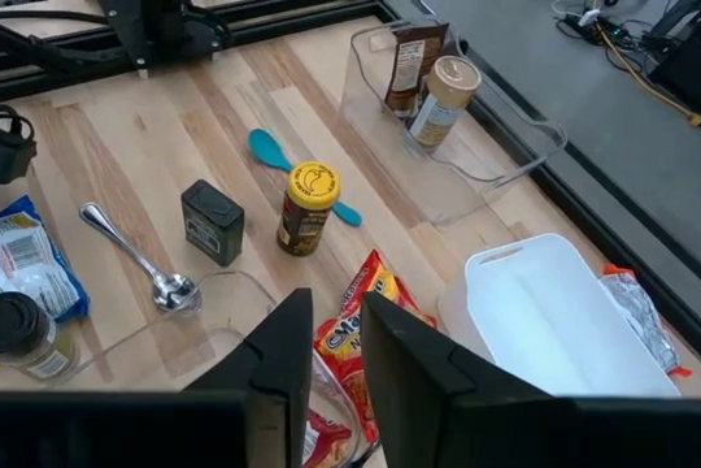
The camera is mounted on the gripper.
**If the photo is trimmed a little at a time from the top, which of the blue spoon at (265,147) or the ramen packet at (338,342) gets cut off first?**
The blue spoon.

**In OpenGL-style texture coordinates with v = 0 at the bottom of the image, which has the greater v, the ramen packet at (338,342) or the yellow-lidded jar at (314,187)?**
The yellow-lidded jar.

